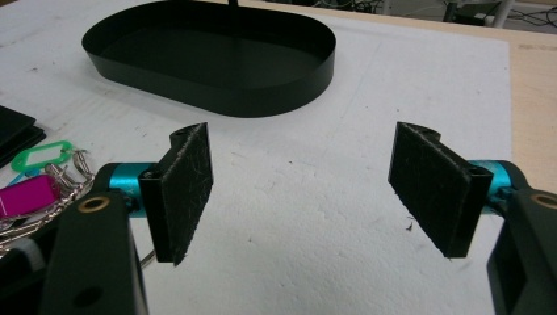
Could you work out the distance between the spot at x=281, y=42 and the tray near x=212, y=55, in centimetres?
8.2 cm
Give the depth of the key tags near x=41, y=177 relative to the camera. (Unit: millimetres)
192 mm
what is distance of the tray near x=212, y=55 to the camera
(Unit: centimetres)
32.9 cm
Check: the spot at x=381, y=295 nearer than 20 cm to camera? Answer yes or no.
yes
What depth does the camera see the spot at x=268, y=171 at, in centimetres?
20.6 cm
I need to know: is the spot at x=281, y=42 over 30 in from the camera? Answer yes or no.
no
